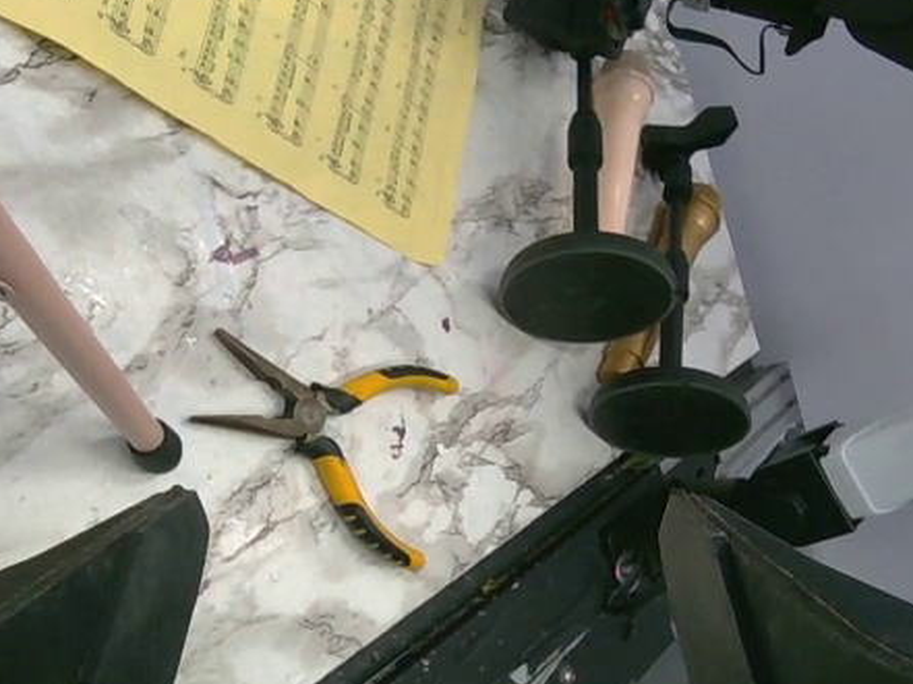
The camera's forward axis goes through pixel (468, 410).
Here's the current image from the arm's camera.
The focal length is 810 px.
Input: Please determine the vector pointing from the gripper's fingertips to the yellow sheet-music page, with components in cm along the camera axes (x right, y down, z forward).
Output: -8.3, -22.4, 28.9
